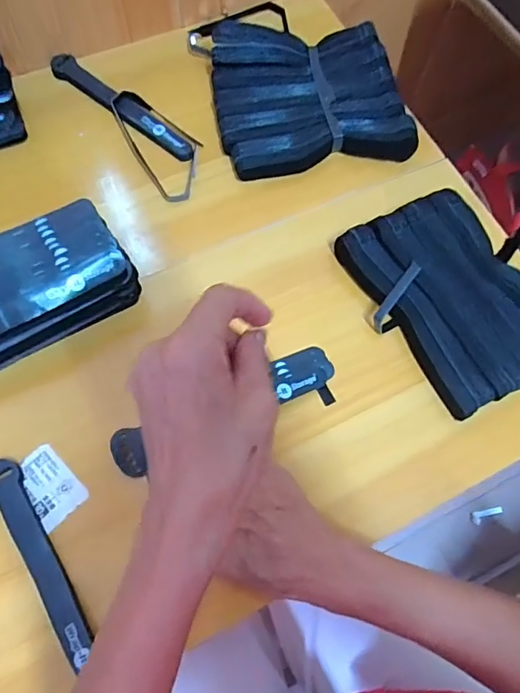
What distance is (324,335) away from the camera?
446mm

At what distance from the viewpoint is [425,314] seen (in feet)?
1.434

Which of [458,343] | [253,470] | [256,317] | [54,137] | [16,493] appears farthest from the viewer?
[54,137]

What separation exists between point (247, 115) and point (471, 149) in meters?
0.486

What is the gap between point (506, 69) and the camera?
29.46 inches

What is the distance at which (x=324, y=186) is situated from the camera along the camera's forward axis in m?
0.525

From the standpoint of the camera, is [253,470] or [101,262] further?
[101,262]

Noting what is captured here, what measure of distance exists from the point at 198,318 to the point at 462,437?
11.98 inches

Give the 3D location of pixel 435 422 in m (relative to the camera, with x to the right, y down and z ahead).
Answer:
(0.156, 0.068, 0.433)

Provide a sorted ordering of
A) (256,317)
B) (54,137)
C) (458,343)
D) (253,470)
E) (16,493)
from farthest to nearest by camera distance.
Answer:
(54,137), (458,343), (16,493), (256,317), (253,470)

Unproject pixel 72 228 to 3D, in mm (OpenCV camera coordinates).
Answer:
(-155, -98, 401)

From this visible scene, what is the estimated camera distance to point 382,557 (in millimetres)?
343

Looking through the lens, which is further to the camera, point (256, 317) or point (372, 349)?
point (372, 349)

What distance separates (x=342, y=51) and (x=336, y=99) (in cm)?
6.9

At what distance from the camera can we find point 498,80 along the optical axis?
0.764 meters

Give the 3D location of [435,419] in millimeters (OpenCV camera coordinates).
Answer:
(156, 66, 434)

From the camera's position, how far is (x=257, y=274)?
0.466 metres

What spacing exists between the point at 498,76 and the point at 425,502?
2.293 feet

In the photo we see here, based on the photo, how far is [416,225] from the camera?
469 millimetres

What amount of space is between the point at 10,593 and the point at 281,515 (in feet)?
0.703

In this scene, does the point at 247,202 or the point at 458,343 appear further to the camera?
the point at 247,202

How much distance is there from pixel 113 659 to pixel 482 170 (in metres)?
0.861

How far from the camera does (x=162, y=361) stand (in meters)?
0.215
